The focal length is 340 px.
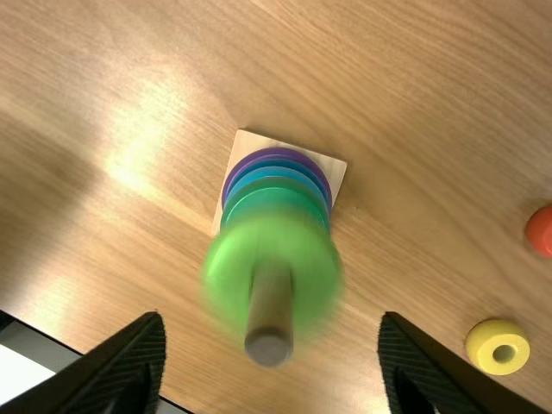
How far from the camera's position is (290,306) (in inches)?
4.22

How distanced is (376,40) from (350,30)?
0.020 m

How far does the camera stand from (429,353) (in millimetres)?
67

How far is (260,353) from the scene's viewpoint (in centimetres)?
9.0

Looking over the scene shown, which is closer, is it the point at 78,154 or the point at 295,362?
the point at 78,154

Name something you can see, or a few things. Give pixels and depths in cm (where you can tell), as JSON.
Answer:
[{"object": "yellow ring", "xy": [483, 337]}, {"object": "dark green ring", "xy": [274, 206]}, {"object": "peg", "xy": [272, 315], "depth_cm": 9.6}, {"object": "blurred light green ring", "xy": [228, 272]}]

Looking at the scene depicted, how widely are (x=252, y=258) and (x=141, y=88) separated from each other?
18.3 centimetres

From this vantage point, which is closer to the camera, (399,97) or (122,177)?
(399,97)

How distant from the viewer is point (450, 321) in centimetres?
29.9

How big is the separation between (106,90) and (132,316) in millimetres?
198

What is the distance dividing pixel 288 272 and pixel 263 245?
15mm

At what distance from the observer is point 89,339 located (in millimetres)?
315

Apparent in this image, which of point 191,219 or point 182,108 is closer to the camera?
point 182,108

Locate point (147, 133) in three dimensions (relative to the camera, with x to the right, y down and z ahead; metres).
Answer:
(-0.095, -0.059, 0.259)

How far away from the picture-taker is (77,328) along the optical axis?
0.312 metres

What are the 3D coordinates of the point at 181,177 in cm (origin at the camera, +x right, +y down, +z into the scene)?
(-7.1, -2.5, 26.8)

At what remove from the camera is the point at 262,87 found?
0.247 m

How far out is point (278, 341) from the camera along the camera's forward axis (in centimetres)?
8.9
